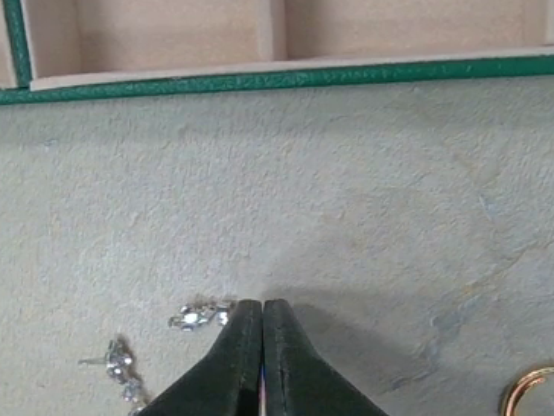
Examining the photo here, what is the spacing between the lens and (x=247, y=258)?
0.503 feet

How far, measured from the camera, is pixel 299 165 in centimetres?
14.6

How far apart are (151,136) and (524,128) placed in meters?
0.080

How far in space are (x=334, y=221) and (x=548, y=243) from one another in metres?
0.045

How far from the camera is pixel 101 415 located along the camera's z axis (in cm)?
17.2

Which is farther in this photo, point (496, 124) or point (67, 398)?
point (67, 398)

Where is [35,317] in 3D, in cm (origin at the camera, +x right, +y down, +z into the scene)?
(-6.3, 2.9, 16.9)

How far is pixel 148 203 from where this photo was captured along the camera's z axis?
0.156 m

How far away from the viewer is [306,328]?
6.06 inches

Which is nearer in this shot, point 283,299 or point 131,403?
point 283,299

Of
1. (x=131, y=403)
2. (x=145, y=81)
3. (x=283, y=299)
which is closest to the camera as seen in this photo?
(x=145, y=81)

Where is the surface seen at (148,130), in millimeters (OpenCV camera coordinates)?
(-29, -17, 152)

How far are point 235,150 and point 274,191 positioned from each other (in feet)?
0.042

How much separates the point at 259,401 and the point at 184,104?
0.077 m

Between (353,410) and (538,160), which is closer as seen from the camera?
(353,410)

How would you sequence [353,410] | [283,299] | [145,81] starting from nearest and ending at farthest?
[353,410], [145,81], [283,299]

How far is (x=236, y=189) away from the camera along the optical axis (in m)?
0.150

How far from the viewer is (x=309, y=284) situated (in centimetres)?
15.2

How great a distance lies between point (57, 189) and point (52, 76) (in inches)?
1.37

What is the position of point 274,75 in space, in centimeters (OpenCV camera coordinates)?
(0.0, -2.3, 12.0)

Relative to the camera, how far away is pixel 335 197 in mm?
146

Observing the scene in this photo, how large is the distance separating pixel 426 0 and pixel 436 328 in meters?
0.069

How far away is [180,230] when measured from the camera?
15.5 centimetres
